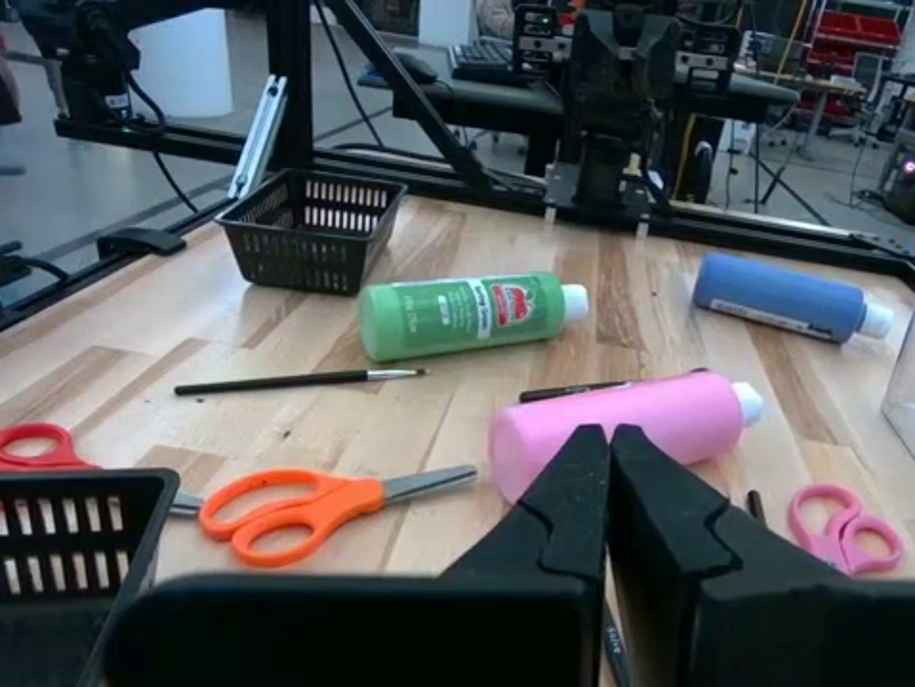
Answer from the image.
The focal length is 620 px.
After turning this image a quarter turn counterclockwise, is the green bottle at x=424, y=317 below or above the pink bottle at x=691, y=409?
below
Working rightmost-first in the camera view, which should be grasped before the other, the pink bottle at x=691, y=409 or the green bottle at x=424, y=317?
the pink bottle
